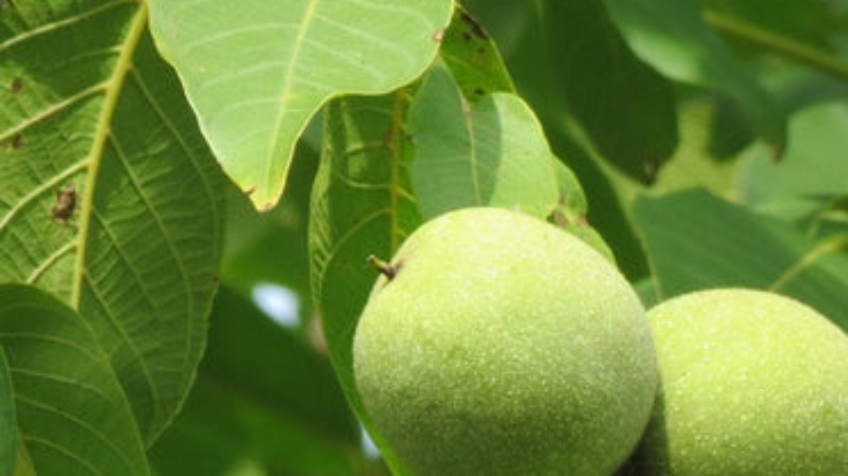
true width of the green walnut fruit at (504, 358) - 46mm
the cluster of walnuts range from camera - 480mm
